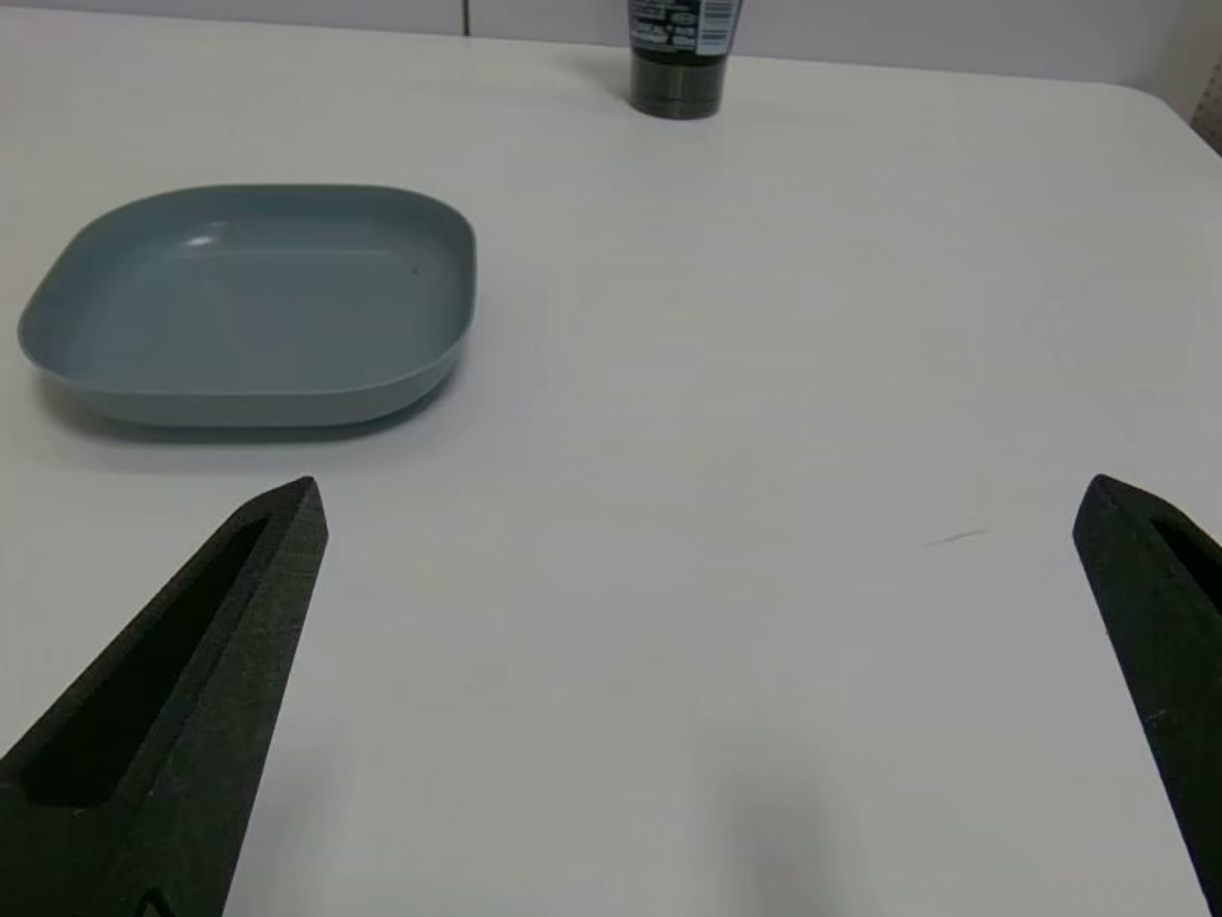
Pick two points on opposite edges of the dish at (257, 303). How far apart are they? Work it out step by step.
True size ≈ 13.6 cm
Edges: (26, 307), (474, 307)
Apparent size = 474 - 26 = 448 px
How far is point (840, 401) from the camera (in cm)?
31.9
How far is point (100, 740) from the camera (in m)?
0.081
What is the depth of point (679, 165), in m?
0.449
